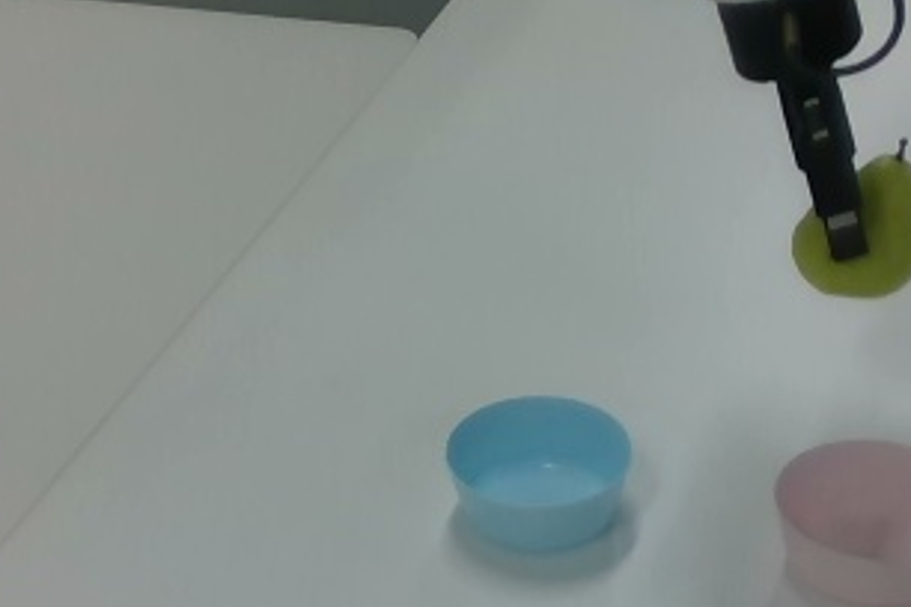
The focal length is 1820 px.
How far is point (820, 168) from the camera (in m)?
1.039
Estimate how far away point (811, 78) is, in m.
1.032
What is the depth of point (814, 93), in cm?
103.7
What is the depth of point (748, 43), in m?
1.034
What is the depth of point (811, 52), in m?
1.024
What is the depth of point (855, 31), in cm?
103.7
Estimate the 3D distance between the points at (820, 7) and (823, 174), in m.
0.093
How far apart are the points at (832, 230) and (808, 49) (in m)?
0.115
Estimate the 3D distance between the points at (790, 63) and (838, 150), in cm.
5.6
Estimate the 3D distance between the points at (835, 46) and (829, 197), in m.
0.088
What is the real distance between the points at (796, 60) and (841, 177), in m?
0.071
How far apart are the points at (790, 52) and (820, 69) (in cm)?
2.1
